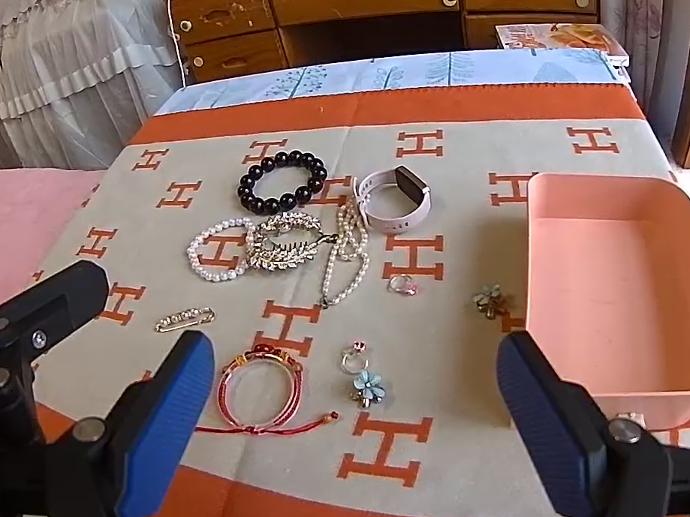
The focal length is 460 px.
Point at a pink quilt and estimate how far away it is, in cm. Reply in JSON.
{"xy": [13, 213], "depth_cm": 82.2}
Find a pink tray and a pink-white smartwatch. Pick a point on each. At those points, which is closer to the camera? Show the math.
Pink tray: at (626, 311), depth ≈ 26.8 cm
Pink-white smartwatch: at (401, 179), depth ≈ 39.7 cm
Comparison: 26.8 < 39.7
Answer: pink tray
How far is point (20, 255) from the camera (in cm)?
69.9
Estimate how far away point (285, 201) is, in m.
0.417
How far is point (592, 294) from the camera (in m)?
0.284
